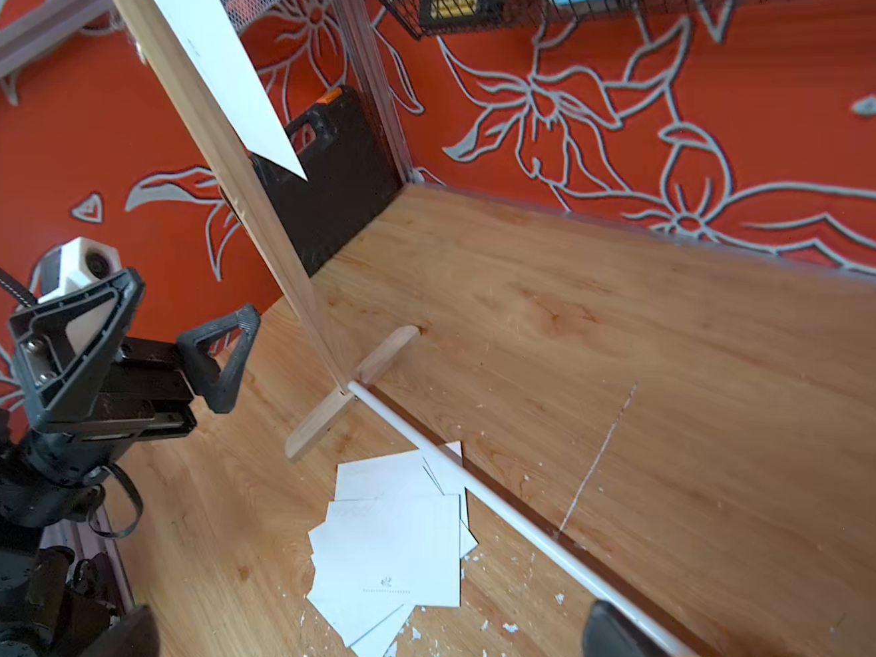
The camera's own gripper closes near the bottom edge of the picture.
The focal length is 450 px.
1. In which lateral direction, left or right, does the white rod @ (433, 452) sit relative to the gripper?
Right
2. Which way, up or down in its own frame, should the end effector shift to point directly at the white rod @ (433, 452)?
Down
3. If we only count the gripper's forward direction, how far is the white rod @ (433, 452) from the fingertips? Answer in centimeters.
31.8cm
